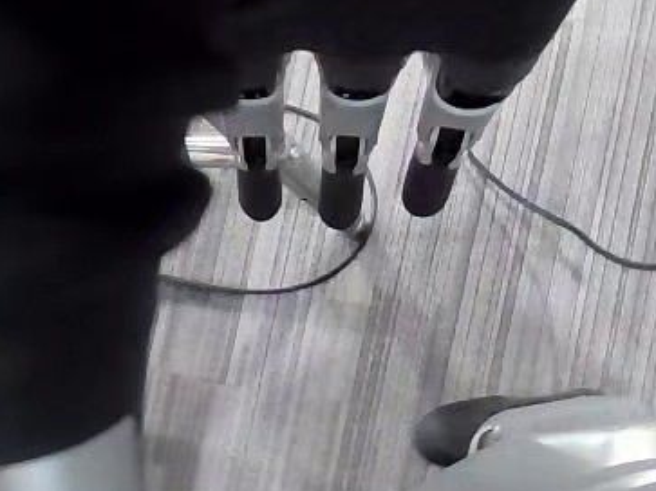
Check if the spot at pixel (318, 432) is closer to camera than the spot at pixel (33, 360).

no

How far does the camera sit from the spot at pixel (570, 60)? Answer in a sentence.

Relative to the camera, the spot at pixel (570, 60) sits at a depth of 64.3 cm.

What's farther from the viewpoint: the spot at pixel (441, 289) or the spot at pixel (55, 472)? Answer in a sentence.

Measured from the camera, the farther of the spot at pixel (441, 289) and the spot at pixel (55, 472) is the spot at pixel (441, 289).

Does the spot at pixel (42, 432) sit beyond the 10 cm mark from the camera?

no

distance from camera to the spot at pixel (44, 481)? Answer in a sentence.

In camera coordinates, the spot at pixel (44, 481) has a depth of 6.2 cm.

If you stretched a string from the spot at pixel (441, 289) straight to the spot at pixel (570, 60), how long would it be? Answer in a sentence.

In the real scene, the spot at pixel (441, 289) and the spot at pixel (570, 60) are separated by 27.3 cm, point to point.

